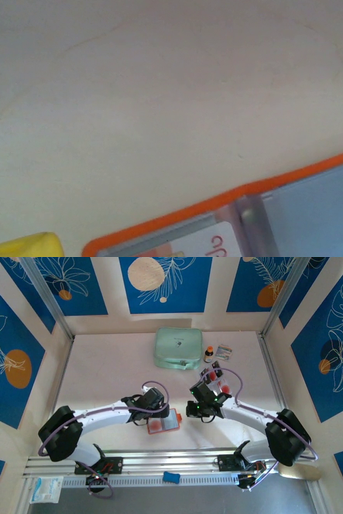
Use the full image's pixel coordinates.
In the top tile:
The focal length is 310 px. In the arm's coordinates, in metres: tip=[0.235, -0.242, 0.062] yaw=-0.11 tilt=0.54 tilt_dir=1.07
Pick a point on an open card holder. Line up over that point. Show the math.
Open card holder: at (316, 204)
Going straight down, the gripper lands at: (195, 221)
Offset right in the picture ≈ 0.056 m
Offset up in the picture ≈ 0.004 m
Picture right, in the arm's axes = (cos(yaw), sin(yaw)) = (cos(-0.11), sin(-0.11)) = (0.994, -0.110)
Picture up, in the arm's axes = (-sin(yaw), cos(yaw)) = (0.110, 0.994)
Move = offset right × picture right + offset up × picture up = 0.056 × (0.994, -0.110) + 0.004 × (0.110, 0.994) = (0.056, -0.002) m
New position = tip + move = (0.235, -0.242) + (0.056, -0.002) = (0.291, -0.244) m
Distance to move = √(0.056² + (-0.002)²) = 0.056 m
Lined up already (within 0.02 m)? 0.056 ≥ 0.02, so no
